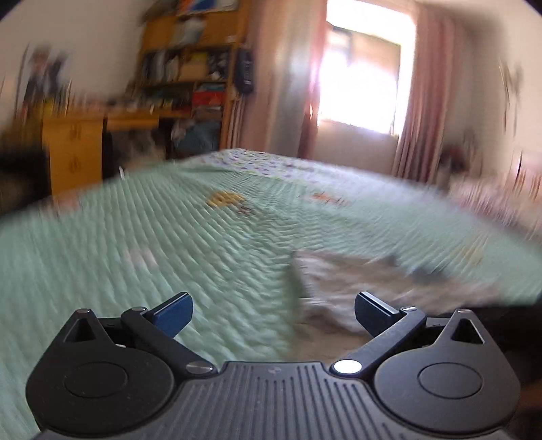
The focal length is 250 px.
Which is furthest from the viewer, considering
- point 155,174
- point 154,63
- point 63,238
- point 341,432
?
point 154,63

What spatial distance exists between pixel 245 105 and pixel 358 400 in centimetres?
238.7

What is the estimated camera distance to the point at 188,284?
0.241 metres

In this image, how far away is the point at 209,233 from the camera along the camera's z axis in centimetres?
35.8

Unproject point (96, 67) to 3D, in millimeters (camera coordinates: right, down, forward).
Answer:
(-1364, -1278, 1256)

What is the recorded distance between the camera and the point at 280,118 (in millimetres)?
2148

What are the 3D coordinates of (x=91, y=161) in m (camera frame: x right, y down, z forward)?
(-0.955, -0.382, 1.030)

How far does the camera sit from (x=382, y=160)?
7.521ft

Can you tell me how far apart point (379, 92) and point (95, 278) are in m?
2.886

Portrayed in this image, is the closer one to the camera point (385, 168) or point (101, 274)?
point (101, 274)

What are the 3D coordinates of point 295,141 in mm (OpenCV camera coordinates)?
(196, -856, 2221)

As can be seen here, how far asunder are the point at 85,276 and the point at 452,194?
6.045ft

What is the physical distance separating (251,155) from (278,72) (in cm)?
127.6

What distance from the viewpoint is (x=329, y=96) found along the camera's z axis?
226.5 centimetres

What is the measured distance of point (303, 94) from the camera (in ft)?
6.810

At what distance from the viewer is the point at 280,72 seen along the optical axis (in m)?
1.979

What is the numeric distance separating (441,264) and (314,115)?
2.115 metres

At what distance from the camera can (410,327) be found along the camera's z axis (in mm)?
78

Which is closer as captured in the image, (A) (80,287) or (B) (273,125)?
(A) (80,287)

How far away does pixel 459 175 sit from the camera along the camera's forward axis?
186.2 centimetres

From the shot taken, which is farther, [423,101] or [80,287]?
[423,101]

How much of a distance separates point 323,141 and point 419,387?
2.443 metres

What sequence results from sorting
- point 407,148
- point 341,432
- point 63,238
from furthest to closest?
point 407,148 > point 63,238 > point 341,432
